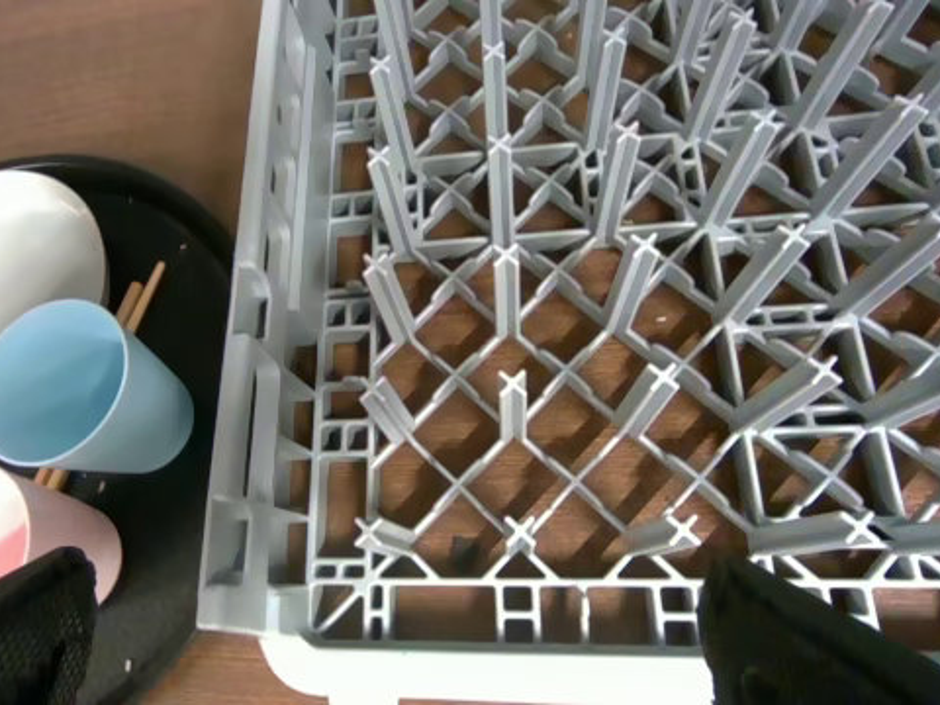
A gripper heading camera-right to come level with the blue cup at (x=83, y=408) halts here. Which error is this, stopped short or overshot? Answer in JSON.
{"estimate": "overshot"}
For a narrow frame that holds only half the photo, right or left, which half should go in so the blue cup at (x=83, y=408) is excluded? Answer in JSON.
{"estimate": "right"}
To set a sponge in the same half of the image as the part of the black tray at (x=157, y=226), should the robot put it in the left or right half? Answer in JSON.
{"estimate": "left"}
